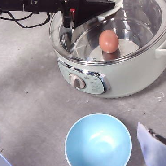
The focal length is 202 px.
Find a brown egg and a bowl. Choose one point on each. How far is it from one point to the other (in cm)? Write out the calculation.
Brown egg: pixel (109, 41), depth ≈ 43.4 cm
Bowl: pixel (98, 145), depth ≈ 40.1 cm
Difference across the image ≈ 21.7 cm
Depth difference = 43.4 − 40.1 = 3.3 cm
Distance = √(difference across the image² + depth difference²) = √(21.7² + 3.3²) = 21.9 cm
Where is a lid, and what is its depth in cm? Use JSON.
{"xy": [138, 17], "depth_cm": 45.2}
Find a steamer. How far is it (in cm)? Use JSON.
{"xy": [121, 82], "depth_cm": 38.1}
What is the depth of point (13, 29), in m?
0.718
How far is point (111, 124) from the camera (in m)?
0.388
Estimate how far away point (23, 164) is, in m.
0.441
